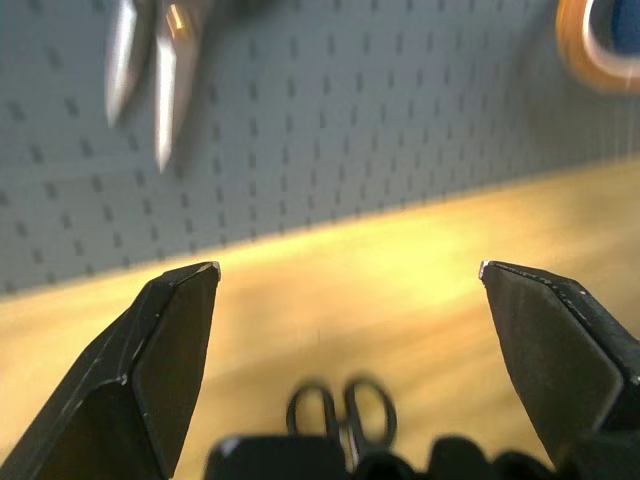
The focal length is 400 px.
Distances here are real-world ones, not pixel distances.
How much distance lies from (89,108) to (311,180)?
0.164 meters

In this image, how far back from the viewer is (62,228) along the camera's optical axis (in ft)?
0.866

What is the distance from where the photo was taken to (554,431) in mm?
75

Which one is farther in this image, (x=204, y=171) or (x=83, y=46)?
(x=204, y=171)

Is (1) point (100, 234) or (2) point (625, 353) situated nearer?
(2) point (625, 353)

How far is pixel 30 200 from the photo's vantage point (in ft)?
0.798

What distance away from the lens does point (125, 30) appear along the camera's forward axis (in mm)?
192

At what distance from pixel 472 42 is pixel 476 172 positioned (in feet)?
0.476

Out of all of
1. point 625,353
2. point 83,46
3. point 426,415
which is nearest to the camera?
point 625,353

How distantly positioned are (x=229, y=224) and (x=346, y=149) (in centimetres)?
11.2

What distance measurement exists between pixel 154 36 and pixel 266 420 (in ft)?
0.730

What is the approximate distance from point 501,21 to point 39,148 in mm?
325

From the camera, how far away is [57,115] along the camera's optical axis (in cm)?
21.4

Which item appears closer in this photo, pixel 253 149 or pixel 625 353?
pixel 625 353

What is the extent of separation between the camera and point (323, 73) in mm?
263

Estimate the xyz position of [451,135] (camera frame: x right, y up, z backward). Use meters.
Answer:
(0.120, 0.098, -0.359)

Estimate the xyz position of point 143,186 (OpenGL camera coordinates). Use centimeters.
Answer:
(-11.9, 3.8, -26.6)

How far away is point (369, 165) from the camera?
1.118 feet

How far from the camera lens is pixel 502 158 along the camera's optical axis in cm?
40.9

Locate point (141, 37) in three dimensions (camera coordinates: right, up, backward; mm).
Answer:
(-93, 107, -203)

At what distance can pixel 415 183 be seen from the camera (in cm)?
38.2

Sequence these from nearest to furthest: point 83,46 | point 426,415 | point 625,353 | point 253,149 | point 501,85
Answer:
1. point 625,353
2. point 83,46
3. point 426,415
4. point 253,149
5. point 501,85

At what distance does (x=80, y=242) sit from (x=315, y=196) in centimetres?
18.1
